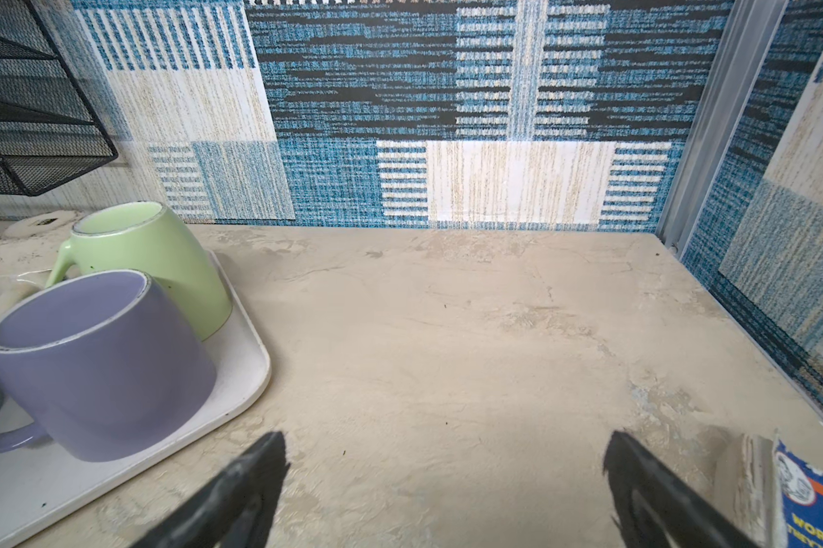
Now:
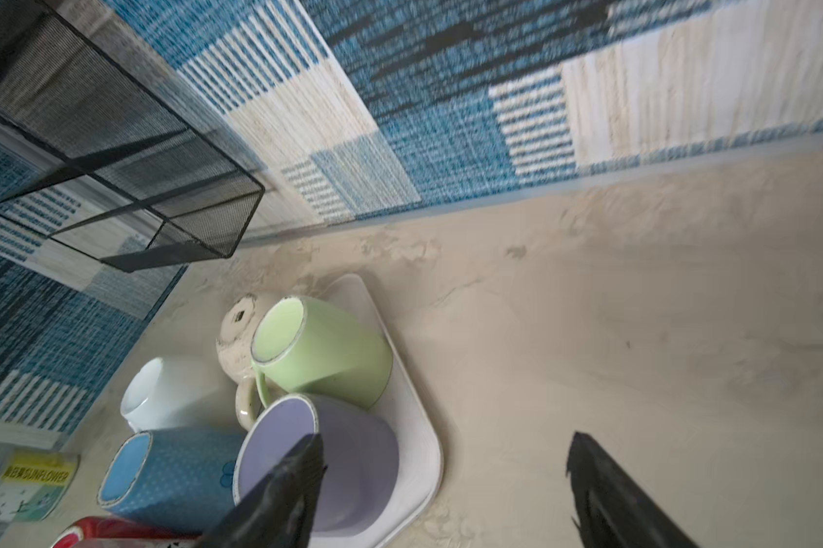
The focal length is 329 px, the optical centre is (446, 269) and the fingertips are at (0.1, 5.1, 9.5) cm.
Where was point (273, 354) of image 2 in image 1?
[105, 229]
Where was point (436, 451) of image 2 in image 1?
[263, 373]
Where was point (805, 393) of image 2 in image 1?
[538, 327]
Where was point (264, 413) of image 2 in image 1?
[67, 280]
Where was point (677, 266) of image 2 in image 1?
[480, 270]
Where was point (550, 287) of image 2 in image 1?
[395, 275]
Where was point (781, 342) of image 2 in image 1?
[530, 305]
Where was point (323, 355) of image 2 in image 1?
[164, 258]
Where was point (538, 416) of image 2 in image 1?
[369, 346]
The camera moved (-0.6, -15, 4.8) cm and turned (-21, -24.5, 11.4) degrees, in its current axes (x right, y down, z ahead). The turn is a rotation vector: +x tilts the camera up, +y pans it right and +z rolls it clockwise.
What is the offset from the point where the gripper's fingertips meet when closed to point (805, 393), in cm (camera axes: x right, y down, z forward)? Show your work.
Same point in image 1: (538, 327)
Lens distortion: small
With the camera's turn undone = (538, 327) rotated by (21, 24.5, -11.4) degrees = (727, 161)
Parallax in y = 161 − 393 = -232 px
Pixels from centre = 161 − 269 = -108 px
Depth = (focal length × move down − pixels from centre × move ahead) / parallax = (329 × (-15) − (-108) × 4.8) / (-232) = (-4935 − (-518.4)) / (-232) = -4416.6 / (-232) = 19.0 cm
Right of the camera ≈ 20.8 cm
Down from the camera ≈ 6.7 cm
From the fingertips = (right, down, depth) − fingertips = (20.8, 6.7, 19.0) − (0.1, 5.1, 9.5) = (20.7, 1.6, 9.5) cm
Is that point where the fingertips would close? no
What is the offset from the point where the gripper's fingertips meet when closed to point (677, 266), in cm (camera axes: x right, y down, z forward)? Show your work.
Same point in image 1: (480, 270)
Lens distortion: small
With the camera's turn undone = (480, 270) rotated by (21, 24.5, -11.4) degrees = (635, 107)
Parallax in y = 107 − 266 = -159 px
Pixels from centre = 107 − 269 = -162 px
Depth = (focal length × move down − pixels from centre × move ahead) / parallax = (329 × (-15) − (-162) × 4.8) / (-159) = (-4935 − (-777.6)) / (-159) = -4157.4 / (-159) = 26.1 cm
Right of the camera = (x − centre x) × depth / focal length = (677 − 446) × 26.1 / 329 = 18.3 cm
Down from the camera = (y − centre y) × depth / focal length = (266 − 269) × 26.1 / 329 = -0.2 cm
From the fingertips = (right, down, depth) − fingertips = (18.3, -0.2, 26.1) − (0.1, 5.1, 9.5) = (18.2, -5.3, 16.6) cm
Is that point where the fingertips would close? no
